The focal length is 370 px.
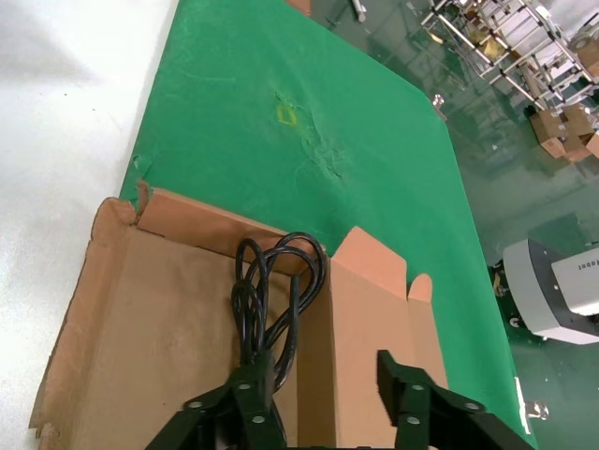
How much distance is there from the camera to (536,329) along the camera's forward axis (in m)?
1.873

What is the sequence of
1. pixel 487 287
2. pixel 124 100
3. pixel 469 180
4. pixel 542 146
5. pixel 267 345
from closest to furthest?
pixel 267 345 → pixel 124 100 → pixel 487 287 → pixel 469 180 → pixel 542 146

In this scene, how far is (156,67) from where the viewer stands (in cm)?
42.8

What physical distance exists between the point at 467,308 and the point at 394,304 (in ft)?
0.559

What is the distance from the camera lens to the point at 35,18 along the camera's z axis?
1.200ft

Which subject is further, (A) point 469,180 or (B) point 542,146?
(B) point 542,146

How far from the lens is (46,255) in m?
0.279

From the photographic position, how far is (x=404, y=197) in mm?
595

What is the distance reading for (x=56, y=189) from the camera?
1.000 feet

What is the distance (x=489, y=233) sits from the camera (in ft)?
8.752

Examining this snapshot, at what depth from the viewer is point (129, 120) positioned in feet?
1.228

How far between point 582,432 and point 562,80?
4.188 m

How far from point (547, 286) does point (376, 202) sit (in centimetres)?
187.1

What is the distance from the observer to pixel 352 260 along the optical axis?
15.63 inches

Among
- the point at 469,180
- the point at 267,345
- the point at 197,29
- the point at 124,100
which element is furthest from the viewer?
the point at 469,180

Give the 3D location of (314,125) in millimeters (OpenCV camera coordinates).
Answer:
(18, -150, 539)

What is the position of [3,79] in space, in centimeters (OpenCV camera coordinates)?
(-26.4, -13.1, 32.2)

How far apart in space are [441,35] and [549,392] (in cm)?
371.9

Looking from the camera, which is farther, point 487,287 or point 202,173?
point 487,287

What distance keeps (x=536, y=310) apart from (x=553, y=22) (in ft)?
12.457

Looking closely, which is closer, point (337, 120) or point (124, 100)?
point (124, 100)

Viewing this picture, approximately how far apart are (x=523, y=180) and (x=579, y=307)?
1884 millimetres

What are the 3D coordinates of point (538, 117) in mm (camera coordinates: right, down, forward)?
(2887, -1332, 4417)
